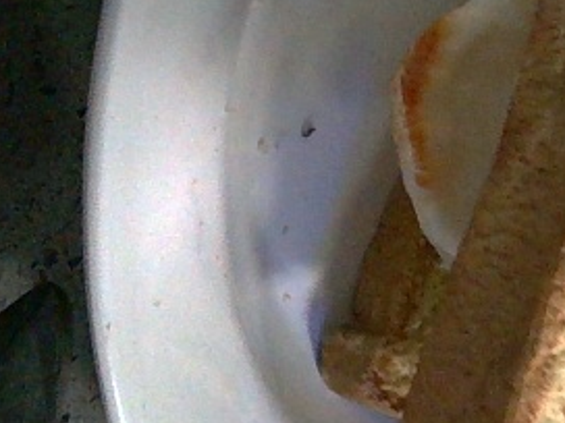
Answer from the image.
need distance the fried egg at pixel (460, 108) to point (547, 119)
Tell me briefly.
My estimate is 2.2 centimeters.
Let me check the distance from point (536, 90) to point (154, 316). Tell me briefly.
Around 6.6 centimeters.
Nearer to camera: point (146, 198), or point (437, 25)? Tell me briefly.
Closer: point (146, 198)
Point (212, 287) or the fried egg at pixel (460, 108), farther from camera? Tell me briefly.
Looks like the fried egg at pixel (460, 108).
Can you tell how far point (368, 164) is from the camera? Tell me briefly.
Its depth is about 16.1 centimeters.
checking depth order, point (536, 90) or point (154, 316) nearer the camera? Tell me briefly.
Point (154, 316), it seems.
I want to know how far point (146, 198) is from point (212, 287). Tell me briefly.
I'd say 2.1 centimeters.
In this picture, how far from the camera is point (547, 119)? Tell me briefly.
Estimated at 12.1 centimeters.
